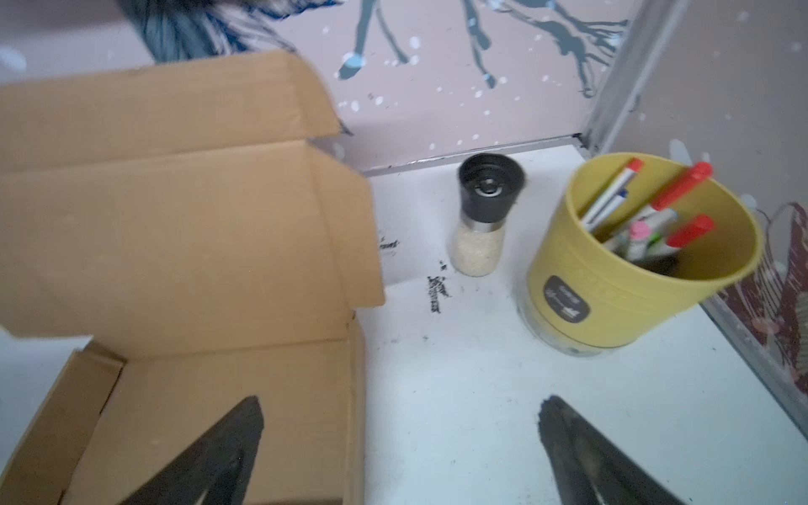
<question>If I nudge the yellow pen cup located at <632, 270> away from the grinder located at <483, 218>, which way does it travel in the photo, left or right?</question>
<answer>right</answer>
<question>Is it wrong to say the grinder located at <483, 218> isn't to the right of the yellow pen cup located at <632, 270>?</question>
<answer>no</answer>
